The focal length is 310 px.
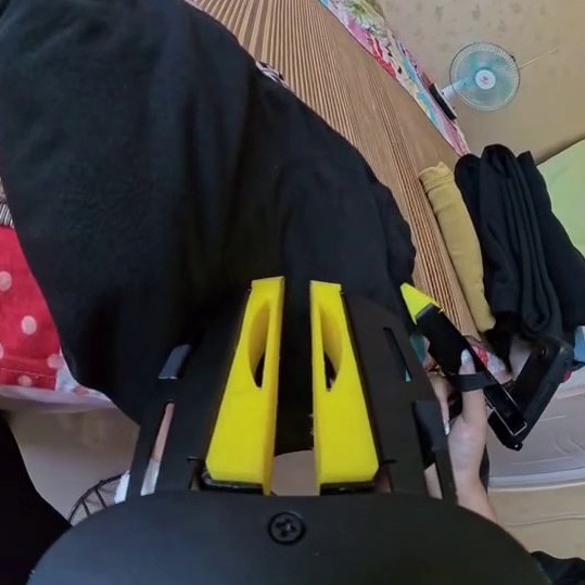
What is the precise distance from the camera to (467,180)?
1.906 ft

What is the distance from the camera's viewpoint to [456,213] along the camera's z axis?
556 mm

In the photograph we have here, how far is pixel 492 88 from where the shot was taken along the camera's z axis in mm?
1220

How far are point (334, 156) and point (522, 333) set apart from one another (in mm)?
485

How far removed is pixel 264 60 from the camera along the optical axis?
31.7 centimetres

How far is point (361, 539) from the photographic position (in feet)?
0.14

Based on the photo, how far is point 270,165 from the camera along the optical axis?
19.1cm

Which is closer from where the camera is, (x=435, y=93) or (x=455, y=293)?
(x=455, y=293)

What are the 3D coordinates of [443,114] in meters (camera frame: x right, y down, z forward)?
(0.788, -0.932, 1.327)

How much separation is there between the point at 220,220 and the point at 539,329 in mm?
549

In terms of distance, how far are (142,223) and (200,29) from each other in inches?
5.79

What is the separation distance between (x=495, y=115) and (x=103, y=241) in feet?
8.38

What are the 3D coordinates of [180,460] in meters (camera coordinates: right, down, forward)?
(-0.026, 0.039, 0.062)

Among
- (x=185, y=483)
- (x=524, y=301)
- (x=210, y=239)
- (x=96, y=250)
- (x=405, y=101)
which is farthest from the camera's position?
(x=405, y=101)

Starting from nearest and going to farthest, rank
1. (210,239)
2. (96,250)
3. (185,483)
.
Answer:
1. (185,483)
2. (96,250)
3. (210,239)

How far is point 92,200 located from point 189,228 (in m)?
0.04

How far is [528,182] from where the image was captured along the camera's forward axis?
0.51 m

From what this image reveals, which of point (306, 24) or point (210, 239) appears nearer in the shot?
point (210, 239)

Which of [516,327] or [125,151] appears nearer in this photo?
[125,151]

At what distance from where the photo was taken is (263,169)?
0.18m

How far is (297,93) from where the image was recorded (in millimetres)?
345

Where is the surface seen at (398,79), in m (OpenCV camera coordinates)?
(0.383, -0.772, 0.912)

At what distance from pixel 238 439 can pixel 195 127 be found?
0.421 ft
